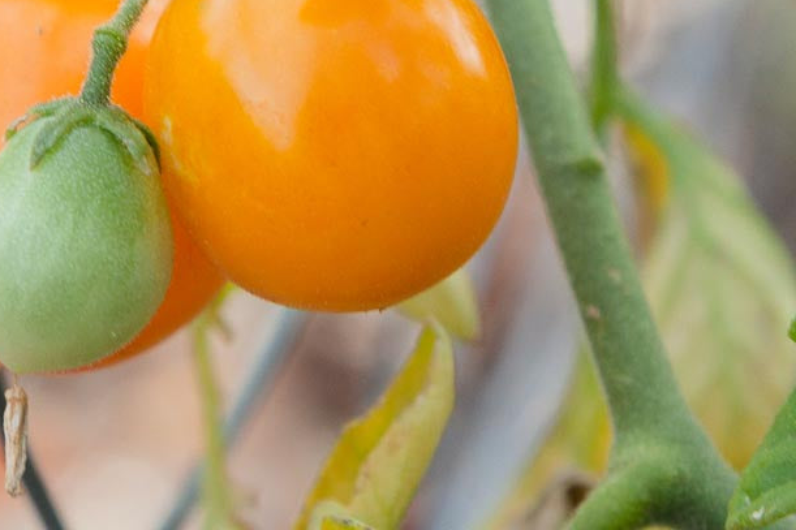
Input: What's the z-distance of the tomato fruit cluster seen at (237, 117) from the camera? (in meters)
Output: 0.170 m.
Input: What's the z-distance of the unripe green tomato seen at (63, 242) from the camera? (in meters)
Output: 0.166 m.
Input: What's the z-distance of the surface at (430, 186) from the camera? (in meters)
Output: 0.171 m.
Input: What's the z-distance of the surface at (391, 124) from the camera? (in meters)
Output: 0.169 m.
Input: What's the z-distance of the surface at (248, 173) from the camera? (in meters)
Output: 0.170 m.
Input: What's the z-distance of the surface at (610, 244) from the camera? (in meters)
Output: 0.213 m.
